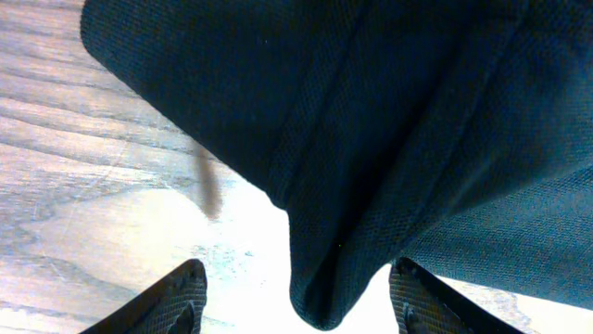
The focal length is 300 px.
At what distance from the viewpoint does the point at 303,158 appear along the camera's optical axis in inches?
3.46

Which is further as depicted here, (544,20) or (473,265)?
(473,265)

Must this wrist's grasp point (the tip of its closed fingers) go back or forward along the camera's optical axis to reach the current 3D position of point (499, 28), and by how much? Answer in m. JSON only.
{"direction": "back", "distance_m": 0.018}

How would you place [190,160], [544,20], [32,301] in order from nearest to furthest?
1. [544,20]
2. [190,160]
3. [32,301]

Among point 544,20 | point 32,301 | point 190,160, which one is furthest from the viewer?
point 32,301

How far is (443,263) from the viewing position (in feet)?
0.347

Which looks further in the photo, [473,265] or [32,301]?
[32,301]

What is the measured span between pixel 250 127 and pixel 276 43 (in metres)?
0.025

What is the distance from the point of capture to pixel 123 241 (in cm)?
11.5

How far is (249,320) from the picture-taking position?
5.17 inches

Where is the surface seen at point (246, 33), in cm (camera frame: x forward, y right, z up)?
(8.1, -1.4, 3.6)

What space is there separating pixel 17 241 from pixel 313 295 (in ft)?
0.381

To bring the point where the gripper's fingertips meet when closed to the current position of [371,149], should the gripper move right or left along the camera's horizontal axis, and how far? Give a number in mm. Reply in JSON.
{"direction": "right", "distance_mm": 22}

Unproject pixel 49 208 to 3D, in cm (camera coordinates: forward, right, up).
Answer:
(10.9, -9.1, -1.5)

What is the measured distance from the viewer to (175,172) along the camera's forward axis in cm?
10.2

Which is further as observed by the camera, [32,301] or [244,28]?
[32,301]

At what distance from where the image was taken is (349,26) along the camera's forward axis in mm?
79

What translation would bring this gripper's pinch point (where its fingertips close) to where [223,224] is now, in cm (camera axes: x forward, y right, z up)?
(1.5, -2.7, 1.3)

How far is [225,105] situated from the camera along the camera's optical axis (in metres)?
0.087

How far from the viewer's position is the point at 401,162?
3.38 inches

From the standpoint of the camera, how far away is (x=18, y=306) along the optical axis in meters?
0.130

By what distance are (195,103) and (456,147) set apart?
0.246 feet

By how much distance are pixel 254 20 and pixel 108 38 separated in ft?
0.134

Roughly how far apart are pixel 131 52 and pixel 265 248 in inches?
3.08

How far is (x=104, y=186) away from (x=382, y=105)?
0.320 ft

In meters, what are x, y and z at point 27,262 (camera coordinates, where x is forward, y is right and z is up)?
(0.120, -0.109, -0.038)

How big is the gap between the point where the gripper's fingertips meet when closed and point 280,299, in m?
0.038
